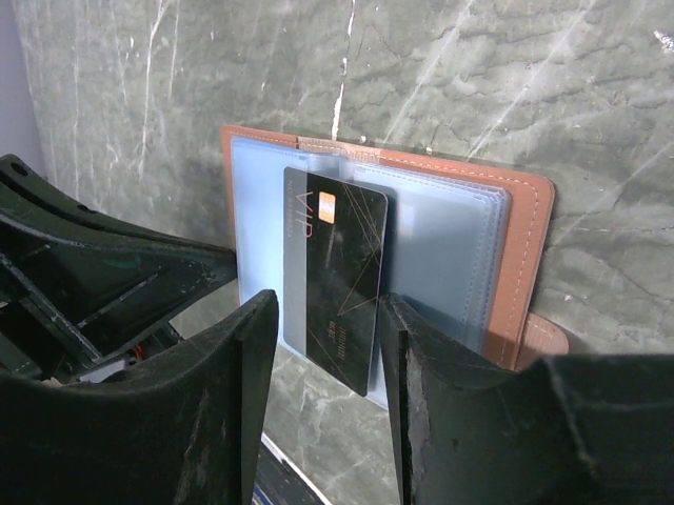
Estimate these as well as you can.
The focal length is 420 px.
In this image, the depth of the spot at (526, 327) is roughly 12 centimetres.
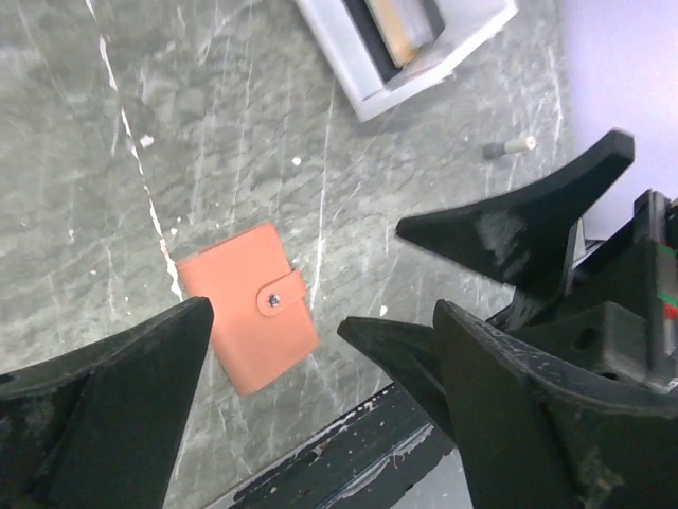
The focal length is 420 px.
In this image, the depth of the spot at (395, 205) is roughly 40 centimetres.
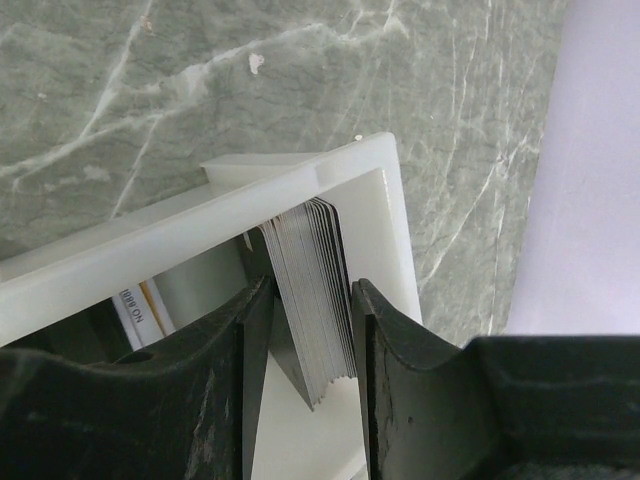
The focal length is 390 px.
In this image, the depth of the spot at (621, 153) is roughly 41 centimetres.
